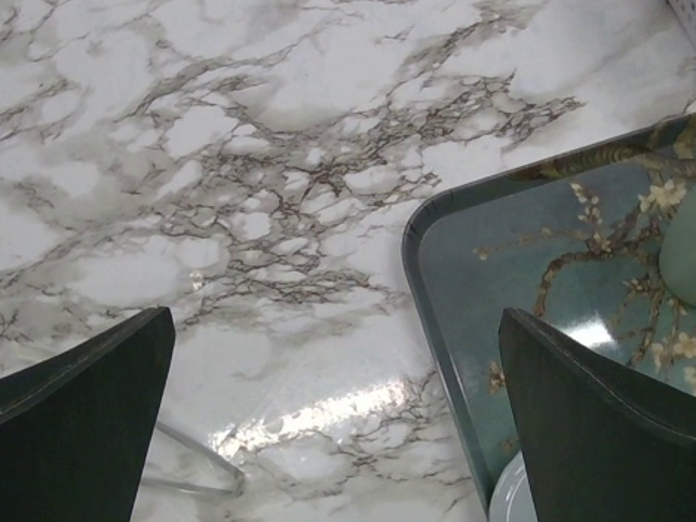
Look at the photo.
Subtracting the depth of point column 626, row 494 from that of point column 405, row 60 gives 37.2 cm.
From the lens, the grey tray at pixel column 475, row 257 is about 38.9 cm away.
The estimated depth of point column 466, row 442 from the camera is 33.9 cm.
The distance from the camera to point column 353, row 326 is 38.8 cm.
As the crow flies, point column 353, row 326 to the grey tray at pixel column 475, row 257 is 9.4 cm.
From where the picture was taken, point column 677, row 91 is about 41.4 cm away.
From the lens, point column 533, row 54 is about 44.0 cm away.
